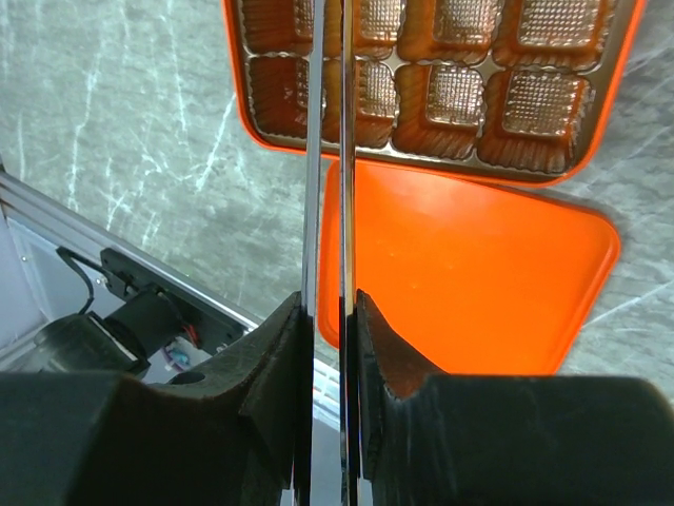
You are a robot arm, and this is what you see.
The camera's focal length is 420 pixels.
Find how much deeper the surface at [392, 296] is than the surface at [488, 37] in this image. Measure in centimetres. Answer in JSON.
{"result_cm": 11.9}

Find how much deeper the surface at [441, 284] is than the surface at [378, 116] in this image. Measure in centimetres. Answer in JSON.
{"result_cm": 4.7}

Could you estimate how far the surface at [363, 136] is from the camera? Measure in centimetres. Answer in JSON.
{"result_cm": 23.4}

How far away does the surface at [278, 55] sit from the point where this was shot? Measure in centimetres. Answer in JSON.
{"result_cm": 22.7}

